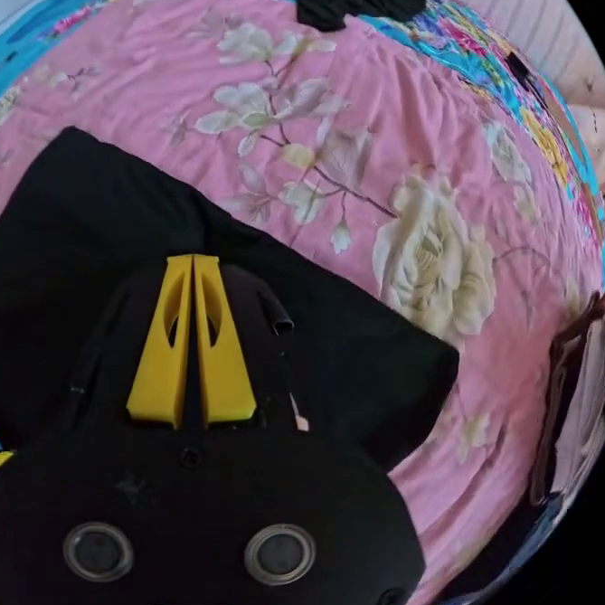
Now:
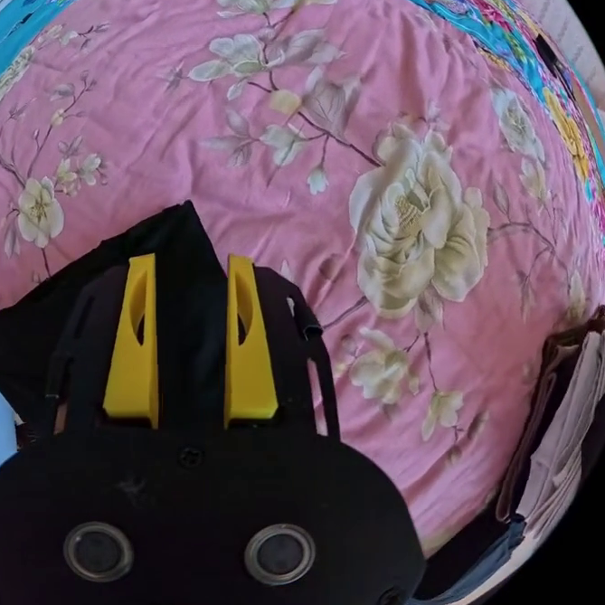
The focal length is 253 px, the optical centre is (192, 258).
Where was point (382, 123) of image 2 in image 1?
[396, 174]
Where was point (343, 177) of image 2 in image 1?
[364, 233]
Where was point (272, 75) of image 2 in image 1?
[283, 128]
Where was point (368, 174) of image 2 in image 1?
[386, 226]
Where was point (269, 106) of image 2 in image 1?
[283, 161]
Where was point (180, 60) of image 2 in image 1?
[183, 109]
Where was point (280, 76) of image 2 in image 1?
[291, 129]
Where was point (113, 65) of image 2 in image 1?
[109, 113]
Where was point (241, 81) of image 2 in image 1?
[251, 134]
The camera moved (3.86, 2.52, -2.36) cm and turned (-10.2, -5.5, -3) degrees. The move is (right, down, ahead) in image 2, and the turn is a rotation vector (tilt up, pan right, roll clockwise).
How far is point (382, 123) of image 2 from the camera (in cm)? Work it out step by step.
Match in image 1: (396, 174)
Lens distortion: too large to triangulate
Depth by eye ≈ 18.2 cm
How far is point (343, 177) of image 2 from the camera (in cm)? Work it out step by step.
Match in image 1: (364, 233)
Lens distortion: too large to triangulate
Depth by eye ≈ 20.0 cm
